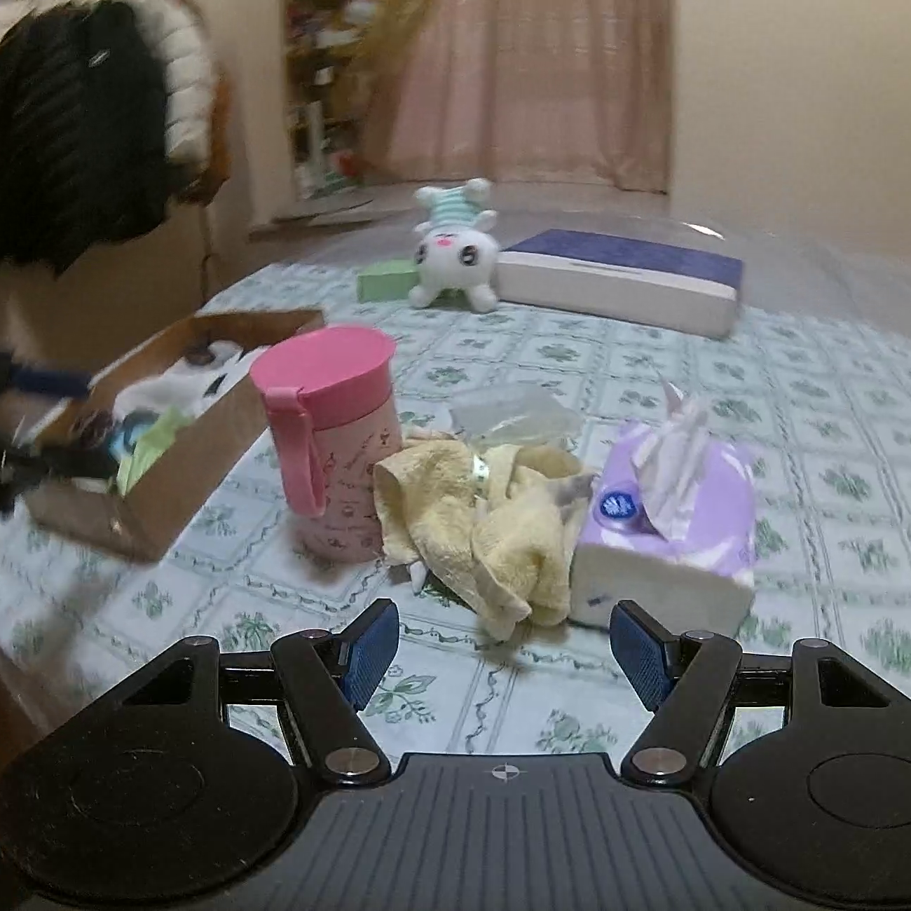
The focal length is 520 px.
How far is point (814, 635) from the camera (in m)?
0.277
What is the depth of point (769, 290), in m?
0.786
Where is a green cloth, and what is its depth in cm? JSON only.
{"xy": [157, 438], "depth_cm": 38.1}
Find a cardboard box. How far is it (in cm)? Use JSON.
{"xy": [141, 523], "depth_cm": 31.6}
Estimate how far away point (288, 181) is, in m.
1.737
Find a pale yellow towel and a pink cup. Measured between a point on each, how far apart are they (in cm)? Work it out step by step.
Pale yellow towel: pixel (496, 532), depth ≈ 26.5 cm
Pink cup: pixel (324, 384), depth ≈ 27.0 cm
Offset in the image plane ≈ 12.3 cm
Depth offset = 27.0 − 26.5 = 0.5 cm
Total distance = √(offset in the image plane² + depth offset²) = √(12.3² + 0.5²) = 12.3 cm
